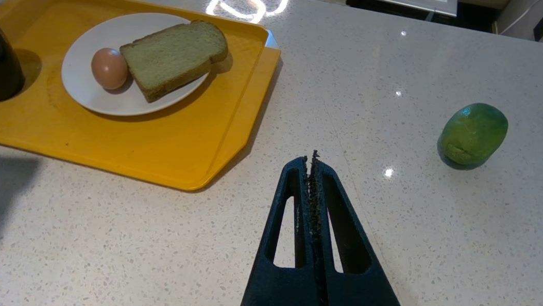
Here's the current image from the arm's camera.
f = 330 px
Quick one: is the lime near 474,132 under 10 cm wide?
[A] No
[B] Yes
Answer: B
